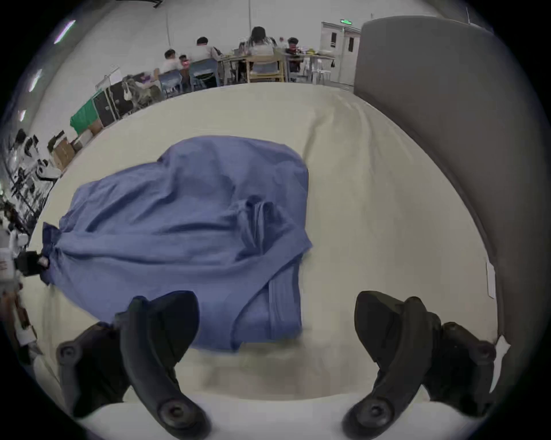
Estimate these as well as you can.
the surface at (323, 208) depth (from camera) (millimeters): 210
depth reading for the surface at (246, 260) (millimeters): 161
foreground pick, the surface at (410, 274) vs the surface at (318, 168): surface at (410, 274)
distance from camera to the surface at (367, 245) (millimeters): 179
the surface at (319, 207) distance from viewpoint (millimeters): 211
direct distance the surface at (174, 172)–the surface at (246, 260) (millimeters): 181
